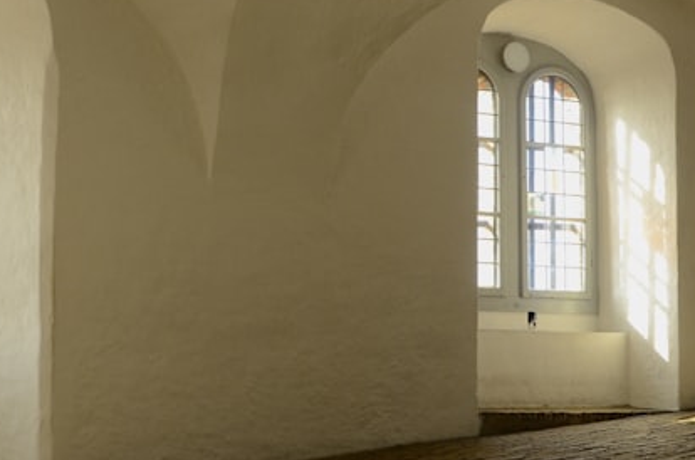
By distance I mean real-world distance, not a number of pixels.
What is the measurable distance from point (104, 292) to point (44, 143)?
1.02 m

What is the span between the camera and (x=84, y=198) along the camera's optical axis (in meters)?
8.47

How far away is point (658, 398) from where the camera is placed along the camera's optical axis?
12.0 m

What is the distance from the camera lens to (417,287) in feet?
34.7

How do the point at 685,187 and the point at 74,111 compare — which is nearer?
the point at 74,111

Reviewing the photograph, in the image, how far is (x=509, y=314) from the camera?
1246cm

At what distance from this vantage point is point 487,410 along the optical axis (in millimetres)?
11324

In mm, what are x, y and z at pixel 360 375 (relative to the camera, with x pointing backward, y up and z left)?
(-10164, -1093, -94)

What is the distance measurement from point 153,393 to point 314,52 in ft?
8.69

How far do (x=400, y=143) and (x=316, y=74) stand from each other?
3.59ft

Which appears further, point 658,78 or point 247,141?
point 658,78

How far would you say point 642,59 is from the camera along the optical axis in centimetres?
1234

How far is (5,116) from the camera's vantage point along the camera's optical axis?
847 cm

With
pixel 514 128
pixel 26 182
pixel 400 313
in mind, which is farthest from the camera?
pixel 514 128

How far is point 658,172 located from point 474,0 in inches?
97.6

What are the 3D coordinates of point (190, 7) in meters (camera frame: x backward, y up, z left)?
(-8.82, 1.42, 1.01)

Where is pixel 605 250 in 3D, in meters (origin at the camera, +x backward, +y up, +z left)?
(-12.83, -0.20, -2.43)

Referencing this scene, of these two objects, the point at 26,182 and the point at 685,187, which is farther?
the point at 685,187

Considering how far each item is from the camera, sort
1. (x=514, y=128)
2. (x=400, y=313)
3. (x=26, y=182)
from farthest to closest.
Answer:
1. (x=514, y=128)
2. (x=400, y=313)
3. (x=26, y=182)

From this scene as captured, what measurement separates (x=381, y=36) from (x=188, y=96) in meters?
1.60

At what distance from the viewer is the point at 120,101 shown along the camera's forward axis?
875 centimetres

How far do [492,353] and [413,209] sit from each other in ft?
6.78

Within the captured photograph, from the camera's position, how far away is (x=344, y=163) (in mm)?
10202
